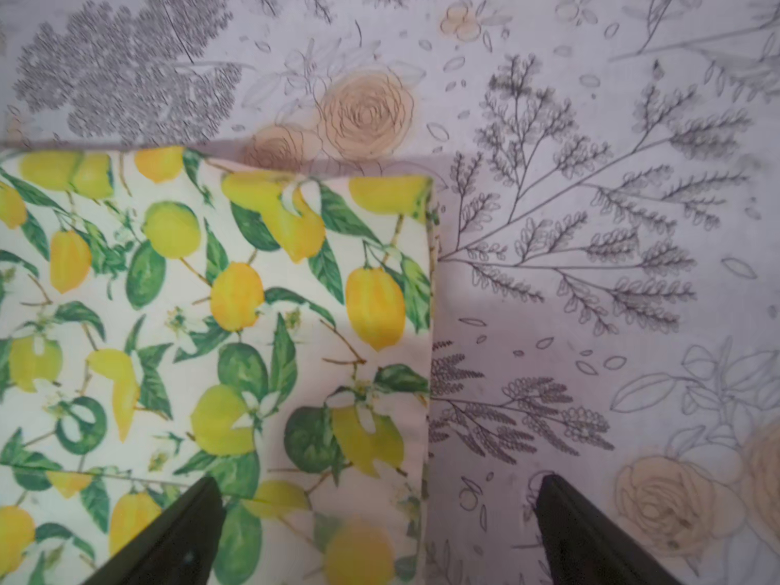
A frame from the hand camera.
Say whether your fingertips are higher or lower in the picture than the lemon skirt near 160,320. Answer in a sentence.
In the picture, the fingertips appear lower than the lemon skirt near 160,320.
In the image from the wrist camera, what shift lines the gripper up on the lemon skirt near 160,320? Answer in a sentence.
Aligning the claw with the lemon skirt near 160,320 in the end effector's frame takes 8.5 centimetres left and 2.3 centimetres up.
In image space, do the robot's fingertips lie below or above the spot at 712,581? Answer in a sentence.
The robot's fingertips appear above the spot at 712,581 in the photo.
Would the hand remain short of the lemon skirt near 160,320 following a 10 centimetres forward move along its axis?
no
